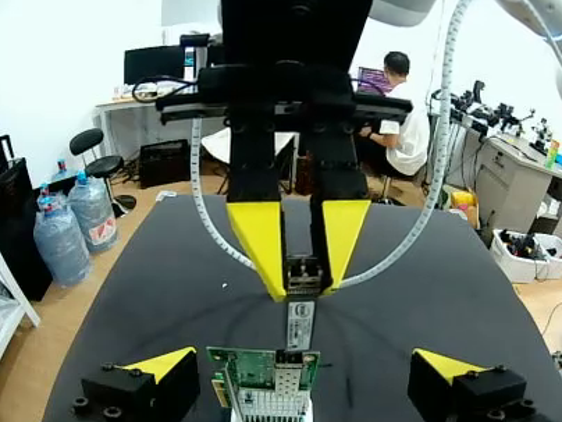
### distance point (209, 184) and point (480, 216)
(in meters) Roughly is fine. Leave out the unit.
2.1

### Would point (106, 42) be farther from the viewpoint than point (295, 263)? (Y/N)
Y

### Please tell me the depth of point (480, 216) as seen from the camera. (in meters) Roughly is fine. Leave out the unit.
1.7

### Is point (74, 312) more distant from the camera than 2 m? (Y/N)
N

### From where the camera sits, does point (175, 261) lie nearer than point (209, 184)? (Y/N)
Y

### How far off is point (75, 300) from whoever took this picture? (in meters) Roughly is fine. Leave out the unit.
1.2

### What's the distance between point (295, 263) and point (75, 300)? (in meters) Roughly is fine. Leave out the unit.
1.6

